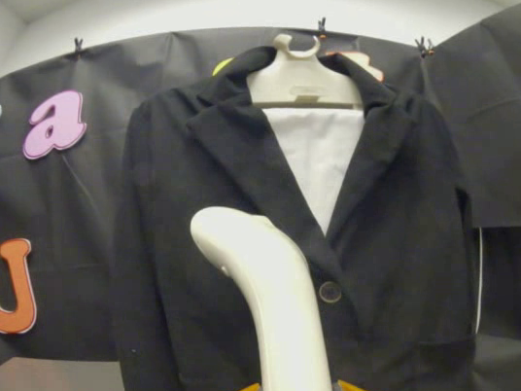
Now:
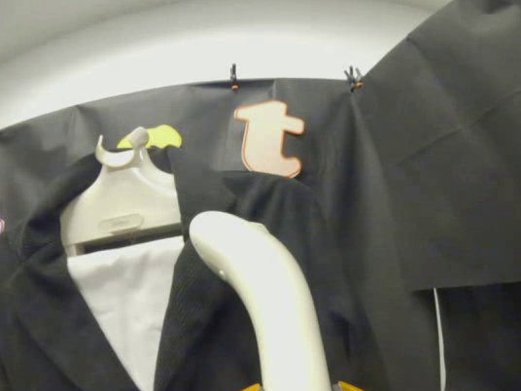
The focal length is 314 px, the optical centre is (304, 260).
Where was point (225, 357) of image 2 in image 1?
[390, 198]
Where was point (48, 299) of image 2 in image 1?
[241, 134]
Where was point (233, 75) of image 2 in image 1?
[322, 26]
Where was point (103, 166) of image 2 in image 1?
[280, 55]
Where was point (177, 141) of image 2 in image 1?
hidden
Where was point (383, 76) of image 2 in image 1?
[455, 48]
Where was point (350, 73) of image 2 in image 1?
[421, 42]
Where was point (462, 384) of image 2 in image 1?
[494, 327]
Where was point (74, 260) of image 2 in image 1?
[266, 110]
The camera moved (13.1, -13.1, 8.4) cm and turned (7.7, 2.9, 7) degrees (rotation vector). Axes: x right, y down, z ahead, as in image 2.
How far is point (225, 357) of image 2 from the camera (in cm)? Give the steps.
Match in image 1: (390, 198)
Lens distortion: too large to triangulate
Estimated depth ~ 23.9 cm
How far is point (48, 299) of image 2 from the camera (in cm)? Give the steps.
Match in image 1: (241, 134)
Lens distortion: too large to triangulate
Estimated depth ~ 19.8 cm
